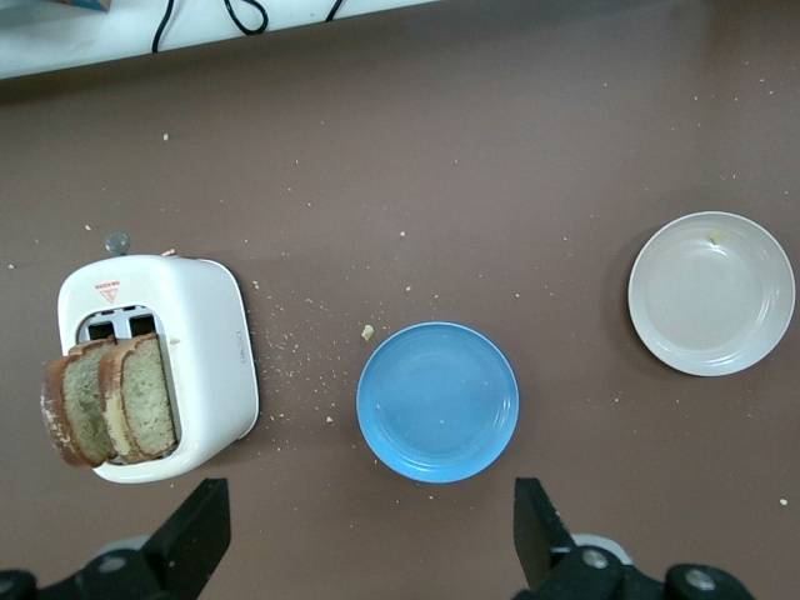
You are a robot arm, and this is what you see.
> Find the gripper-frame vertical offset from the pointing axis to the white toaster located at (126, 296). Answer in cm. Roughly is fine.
4 cm up
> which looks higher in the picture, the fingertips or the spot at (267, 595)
the fingertips
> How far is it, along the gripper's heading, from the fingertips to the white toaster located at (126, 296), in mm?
about 301 mm
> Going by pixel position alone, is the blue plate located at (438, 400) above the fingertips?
yes
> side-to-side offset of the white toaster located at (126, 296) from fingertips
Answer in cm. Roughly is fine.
26 cm left
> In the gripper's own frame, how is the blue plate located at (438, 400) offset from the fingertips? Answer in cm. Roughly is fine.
5 cm right, 10 cm down, 44 cm forward
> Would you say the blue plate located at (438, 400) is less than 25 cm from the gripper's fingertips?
no
